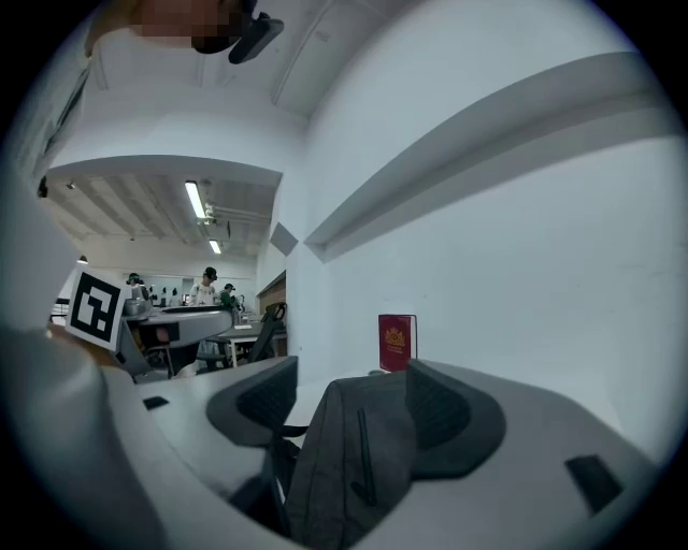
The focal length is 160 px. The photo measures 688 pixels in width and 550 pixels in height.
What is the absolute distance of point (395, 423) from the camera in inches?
8.42

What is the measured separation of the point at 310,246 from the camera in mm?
1176

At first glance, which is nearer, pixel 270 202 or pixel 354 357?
pixel 354 357

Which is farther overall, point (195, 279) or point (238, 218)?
point (195, 279)

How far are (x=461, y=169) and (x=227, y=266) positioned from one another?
570.0 centimetres

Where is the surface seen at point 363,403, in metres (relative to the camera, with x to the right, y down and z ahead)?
(0.035, 0.247, 0.270)

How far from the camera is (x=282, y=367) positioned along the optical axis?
0.077 m

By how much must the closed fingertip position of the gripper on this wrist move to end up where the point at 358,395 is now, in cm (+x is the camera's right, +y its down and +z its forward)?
(3.3, 19.2, 18.5)

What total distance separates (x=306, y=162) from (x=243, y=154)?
0.575m

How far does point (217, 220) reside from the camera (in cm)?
283.8

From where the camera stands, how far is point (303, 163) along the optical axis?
132.5cm

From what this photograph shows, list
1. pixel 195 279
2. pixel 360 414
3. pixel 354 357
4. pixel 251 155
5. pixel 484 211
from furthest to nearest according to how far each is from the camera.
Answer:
pixel 195 279 → pixel 251 155 → pixel 354 357 → pixel 484 211 → pixel 360 414

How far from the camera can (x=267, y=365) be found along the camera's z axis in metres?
0.073

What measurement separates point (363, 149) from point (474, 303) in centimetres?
73.4

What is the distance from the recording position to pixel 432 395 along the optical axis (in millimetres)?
59

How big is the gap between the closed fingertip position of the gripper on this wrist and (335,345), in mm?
969

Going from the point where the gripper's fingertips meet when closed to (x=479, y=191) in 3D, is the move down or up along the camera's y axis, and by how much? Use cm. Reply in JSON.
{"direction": "up", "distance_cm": 31.1}

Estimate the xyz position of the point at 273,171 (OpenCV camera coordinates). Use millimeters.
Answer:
(-640, -939, 1216)

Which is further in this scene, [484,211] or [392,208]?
[392,208]

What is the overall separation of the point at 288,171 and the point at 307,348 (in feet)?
4.752

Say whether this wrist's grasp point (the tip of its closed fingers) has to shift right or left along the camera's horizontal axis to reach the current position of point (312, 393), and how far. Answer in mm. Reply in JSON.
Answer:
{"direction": "left", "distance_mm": 106}

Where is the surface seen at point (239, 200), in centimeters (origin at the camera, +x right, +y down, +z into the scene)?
(-209.2, -151.1, 267.2)

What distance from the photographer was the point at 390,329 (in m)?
0.590

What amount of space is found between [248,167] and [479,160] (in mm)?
1581

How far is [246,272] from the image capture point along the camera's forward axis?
472.5 centimetres

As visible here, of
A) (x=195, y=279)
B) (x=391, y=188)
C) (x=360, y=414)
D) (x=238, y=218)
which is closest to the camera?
(x=360, y=414)

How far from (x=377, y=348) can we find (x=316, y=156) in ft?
4.572
